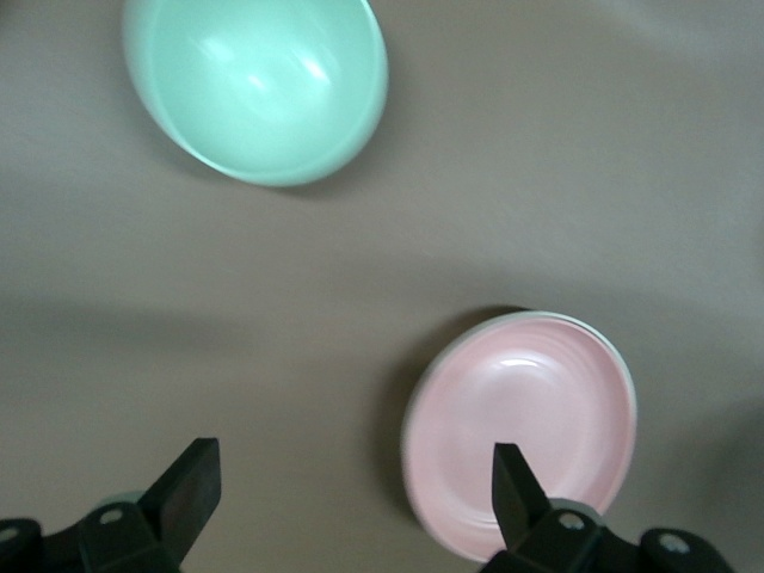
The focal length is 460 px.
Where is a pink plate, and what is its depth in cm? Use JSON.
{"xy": [534, 381], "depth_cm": 35.8}
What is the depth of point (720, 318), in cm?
40.9
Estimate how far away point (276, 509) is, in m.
0.356
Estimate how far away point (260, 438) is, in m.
0.345
